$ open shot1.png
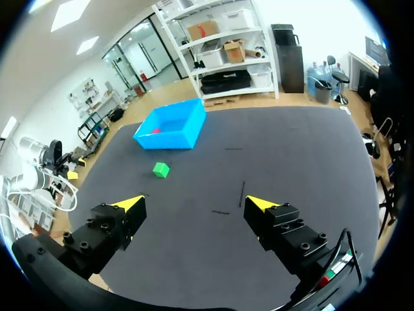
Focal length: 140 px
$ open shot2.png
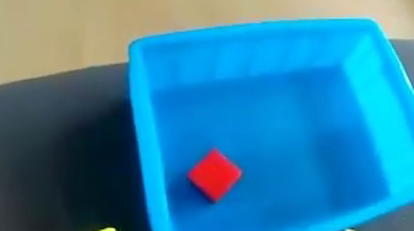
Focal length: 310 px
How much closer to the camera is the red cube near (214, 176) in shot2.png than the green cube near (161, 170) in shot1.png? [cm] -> 13.5 centimetres
